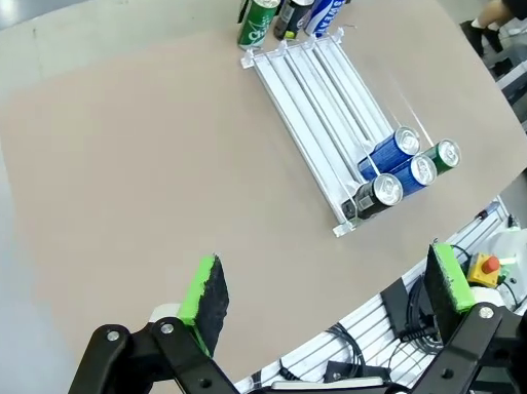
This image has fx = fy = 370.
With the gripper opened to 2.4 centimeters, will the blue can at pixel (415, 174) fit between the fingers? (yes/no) No
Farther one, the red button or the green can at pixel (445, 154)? The red button
